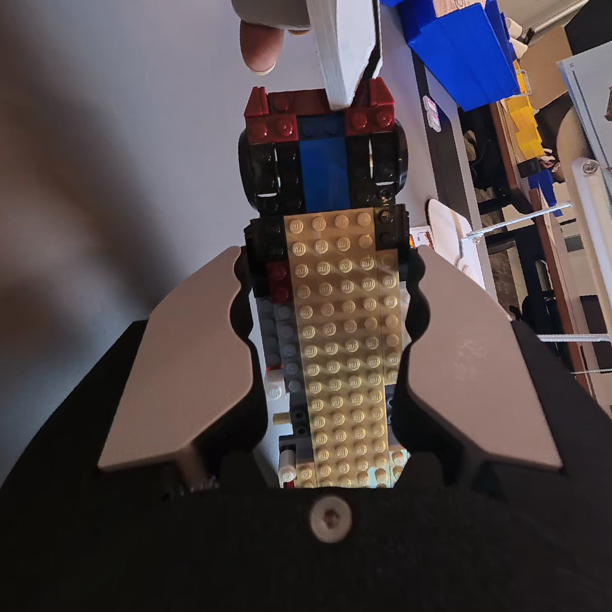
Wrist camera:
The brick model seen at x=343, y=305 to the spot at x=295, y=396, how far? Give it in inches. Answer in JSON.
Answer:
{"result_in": 1.8}
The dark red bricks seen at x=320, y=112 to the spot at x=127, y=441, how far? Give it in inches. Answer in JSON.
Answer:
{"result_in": 4.0}
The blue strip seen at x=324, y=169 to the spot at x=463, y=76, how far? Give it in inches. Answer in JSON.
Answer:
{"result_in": 23.7}
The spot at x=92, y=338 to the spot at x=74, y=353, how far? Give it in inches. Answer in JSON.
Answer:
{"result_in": 0.3}
